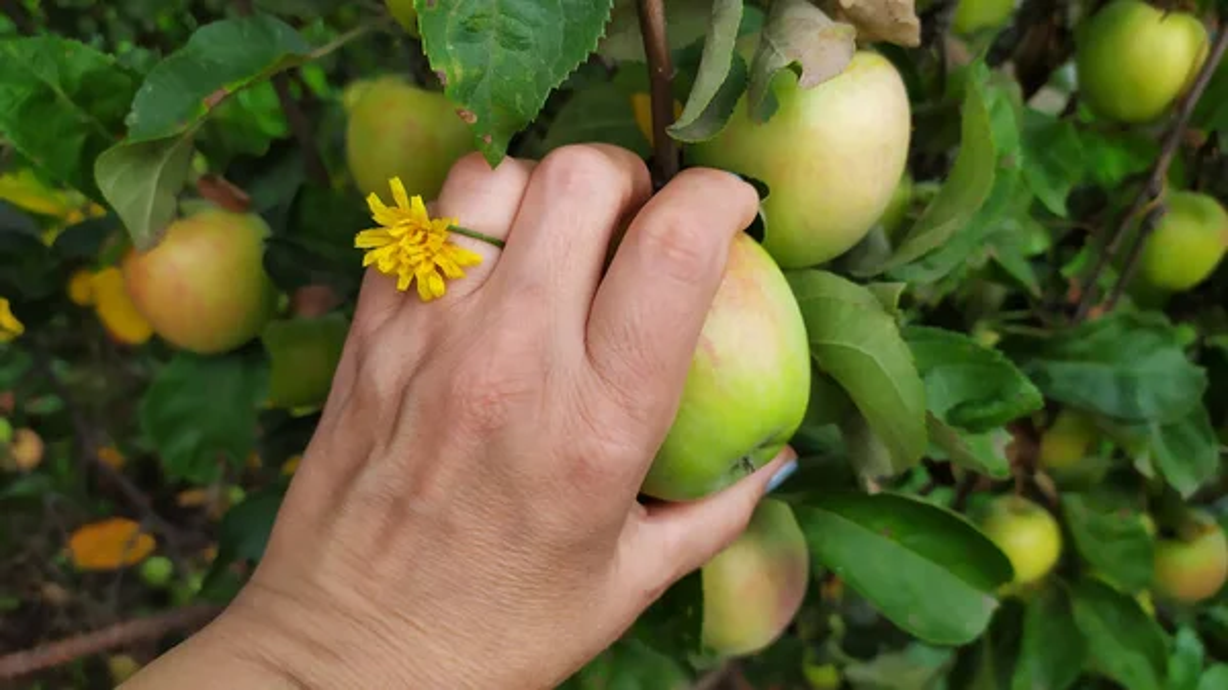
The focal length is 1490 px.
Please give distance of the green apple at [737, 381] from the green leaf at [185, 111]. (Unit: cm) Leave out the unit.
15.7

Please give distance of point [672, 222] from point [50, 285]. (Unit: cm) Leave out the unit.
27.5

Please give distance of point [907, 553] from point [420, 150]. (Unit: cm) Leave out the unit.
18.7

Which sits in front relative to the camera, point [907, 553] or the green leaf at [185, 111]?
green leaf at [185, 111]

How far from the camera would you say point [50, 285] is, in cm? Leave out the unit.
52.9

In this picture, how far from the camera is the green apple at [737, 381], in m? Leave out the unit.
0.378

